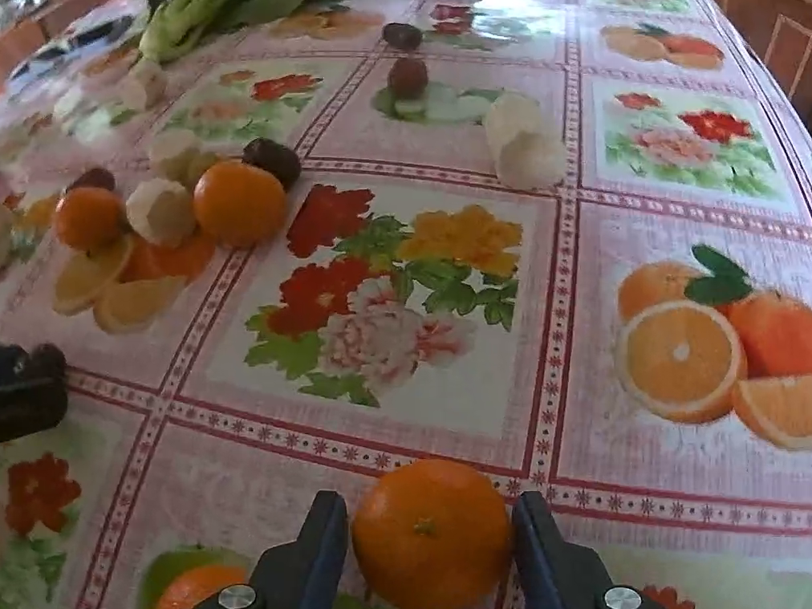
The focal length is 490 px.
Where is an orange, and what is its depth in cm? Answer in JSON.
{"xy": [428, 529], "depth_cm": 9.7}
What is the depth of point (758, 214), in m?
0.17
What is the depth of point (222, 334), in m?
0.16
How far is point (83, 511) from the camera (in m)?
0.13
